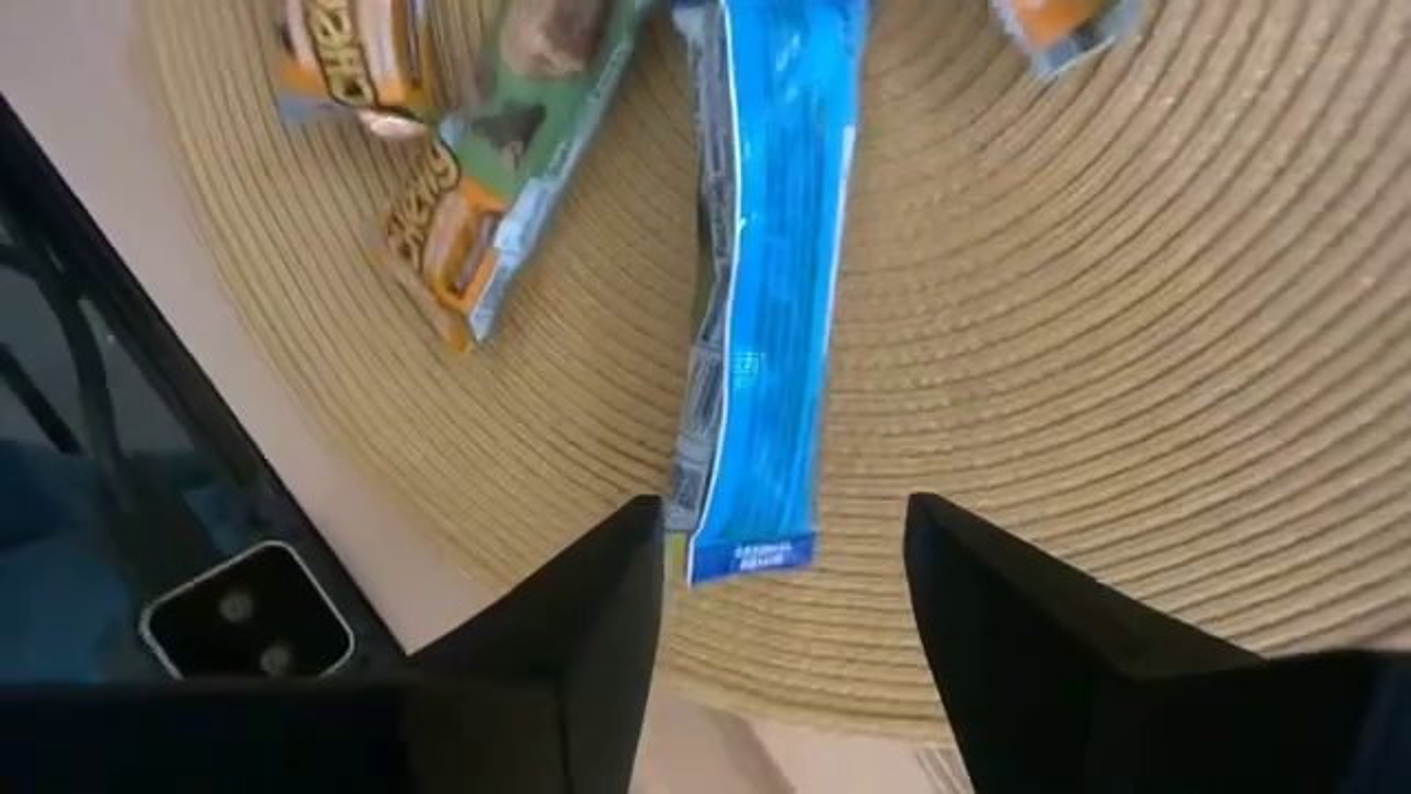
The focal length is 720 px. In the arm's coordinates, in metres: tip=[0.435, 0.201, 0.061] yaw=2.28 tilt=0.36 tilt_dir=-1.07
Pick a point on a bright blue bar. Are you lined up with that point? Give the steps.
Bright blue bar: at (768, 265)
Where the gripper would land: (859, 401)
Gap right in the picture ≈ -0.016 m
Gap up in the picture ≈ 0.034 m
Picture right, in the arm's axes = (cos(yaw), sin(yaw)) = (cos(2.28), sin(2.28)) = (-0.651, 0.759)
Picture up, in the arm's axes = (-sin(yaw), cos(yaw)) = (-0.759, -0.651)
Move = gap right × picture right + gap up × picture up = -0.016 × (-0.651, 0.759) + 0.034 × (-0.759, -0.651) = (-0.015, -0.034) m
Goal = tip + move = (0.435, 0.201) + (-0.015, -0.034) = (0.420, 0.167) m
Distance to move = √((-0.015)² + (-0.034)²) = 0.037 m
Lined up (within 0.02 m)? 0.037 ≥ 0.02, so no
